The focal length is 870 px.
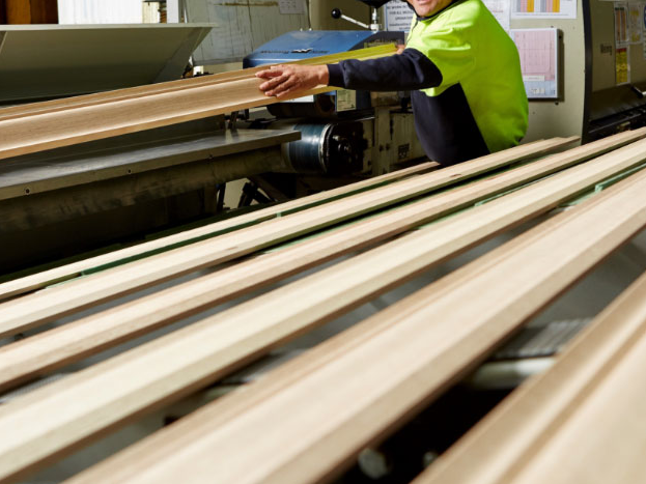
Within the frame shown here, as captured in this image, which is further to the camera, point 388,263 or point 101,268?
point 101,268

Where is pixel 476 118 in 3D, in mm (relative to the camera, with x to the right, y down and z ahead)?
(443, -356, 2496)

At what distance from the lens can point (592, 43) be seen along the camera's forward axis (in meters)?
3.19

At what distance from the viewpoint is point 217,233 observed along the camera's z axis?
1.34 m

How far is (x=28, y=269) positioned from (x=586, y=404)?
1.56 metres

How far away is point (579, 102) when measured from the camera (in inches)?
127

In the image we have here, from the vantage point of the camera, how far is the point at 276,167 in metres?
2.56

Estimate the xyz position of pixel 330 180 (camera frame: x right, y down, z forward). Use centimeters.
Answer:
(3, -22, 314)

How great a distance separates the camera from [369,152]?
2.79 m

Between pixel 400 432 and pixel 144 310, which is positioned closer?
pixel 400 432

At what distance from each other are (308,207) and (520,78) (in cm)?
127

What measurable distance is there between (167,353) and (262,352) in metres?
0.08

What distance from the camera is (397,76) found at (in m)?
2.14

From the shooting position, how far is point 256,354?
68cm

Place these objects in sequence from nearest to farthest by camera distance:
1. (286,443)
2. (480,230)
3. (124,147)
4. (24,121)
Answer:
(286,443) → (480,230) → (24,121) → (124,147)

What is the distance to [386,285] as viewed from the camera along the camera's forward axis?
0.85m

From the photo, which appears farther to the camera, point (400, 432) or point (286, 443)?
point (400, 432)

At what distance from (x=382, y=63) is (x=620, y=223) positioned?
117cm

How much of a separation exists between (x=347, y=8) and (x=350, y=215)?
262cm

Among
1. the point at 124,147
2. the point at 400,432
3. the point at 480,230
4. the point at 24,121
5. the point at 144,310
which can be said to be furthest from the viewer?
the point at 124,147

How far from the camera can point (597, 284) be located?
1.05 m

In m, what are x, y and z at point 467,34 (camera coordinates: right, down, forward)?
(0.38, -0.55, 2.31)

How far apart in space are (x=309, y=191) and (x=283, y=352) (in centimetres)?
241
